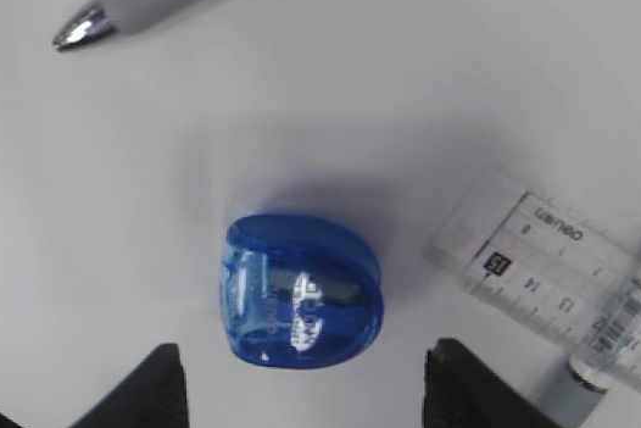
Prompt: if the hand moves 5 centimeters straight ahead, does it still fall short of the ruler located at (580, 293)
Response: no

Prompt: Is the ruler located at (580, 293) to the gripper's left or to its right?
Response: Right, that's it.

